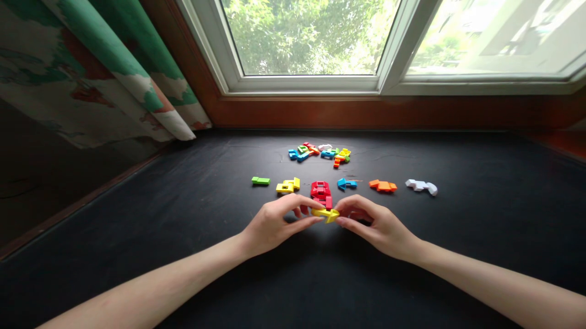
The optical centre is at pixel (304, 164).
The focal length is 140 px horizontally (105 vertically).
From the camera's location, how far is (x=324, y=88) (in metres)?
0.495

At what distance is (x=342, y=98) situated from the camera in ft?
1.587

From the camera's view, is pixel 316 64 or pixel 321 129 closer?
pixel 321 129

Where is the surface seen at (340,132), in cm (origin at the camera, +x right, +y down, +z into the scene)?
(14.0, -17.0, 56.5)

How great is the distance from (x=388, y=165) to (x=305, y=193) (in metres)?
0.244

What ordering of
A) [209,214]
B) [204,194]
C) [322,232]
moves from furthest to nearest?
[204,194] > [209,214] > [322,232]

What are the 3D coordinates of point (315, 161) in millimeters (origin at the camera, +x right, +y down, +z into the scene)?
(31, -10, 401)

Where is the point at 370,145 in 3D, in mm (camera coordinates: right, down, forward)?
(215, -83, 471)

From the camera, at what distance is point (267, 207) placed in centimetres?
19.4

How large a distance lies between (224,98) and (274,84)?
0.189 metres

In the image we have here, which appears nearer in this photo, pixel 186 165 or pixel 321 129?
pixel 186 165

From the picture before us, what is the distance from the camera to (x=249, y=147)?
458 millimetres

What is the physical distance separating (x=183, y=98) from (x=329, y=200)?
570 mm

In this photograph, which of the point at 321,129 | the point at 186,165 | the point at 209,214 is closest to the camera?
the point at 209,214

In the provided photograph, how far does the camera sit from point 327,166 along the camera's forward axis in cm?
38.2

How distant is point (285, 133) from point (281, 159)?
0.204 m

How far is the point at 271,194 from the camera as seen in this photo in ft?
1.007

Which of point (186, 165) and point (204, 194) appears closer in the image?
point (204, 194)

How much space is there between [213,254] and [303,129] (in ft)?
1.795

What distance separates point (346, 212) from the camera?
237 millimetres

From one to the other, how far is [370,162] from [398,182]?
0.321ft

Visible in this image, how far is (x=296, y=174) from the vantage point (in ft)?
1.166

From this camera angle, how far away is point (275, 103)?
1.876ft
